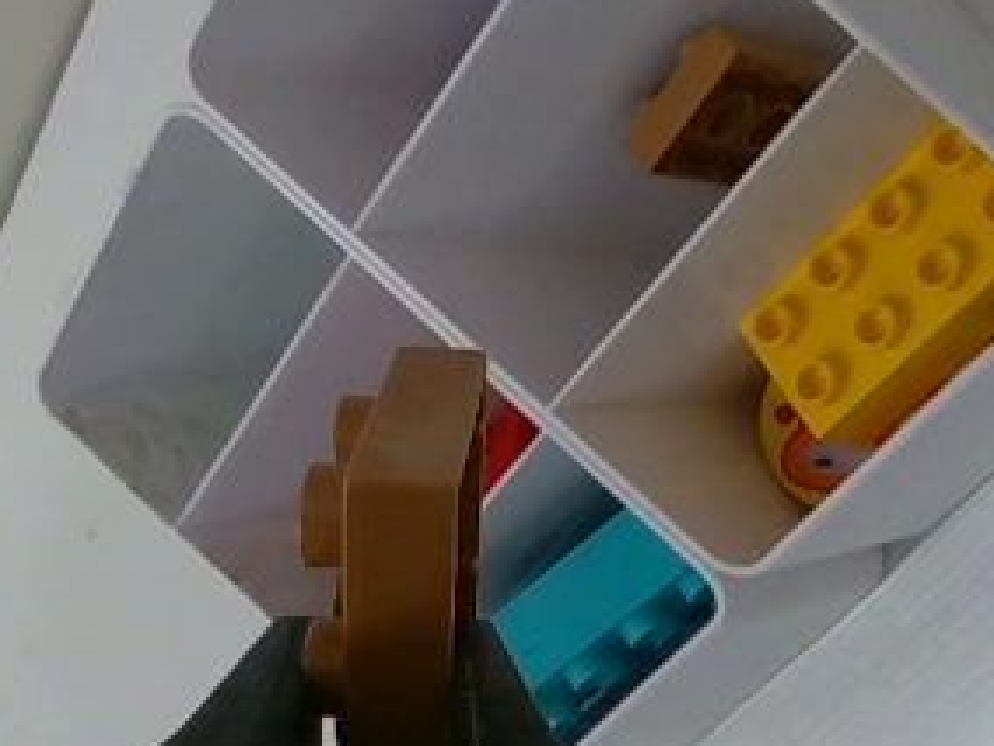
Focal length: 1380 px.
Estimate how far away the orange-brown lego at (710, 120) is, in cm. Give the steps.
Physical size: about 3.3 cm
Opposite edges: (672, 174), (765, 43)
Apparent size = sqrt((765 - 672)^2 + (174 - 43)^2) = 161 px
Depth = focal length * physical size / apparent size = 1380 * 3.3 / 161 = 28.3 cm
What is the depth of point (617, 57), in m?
0.28
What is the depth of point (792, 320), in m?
0.28
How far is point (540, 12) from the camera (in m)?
0.26
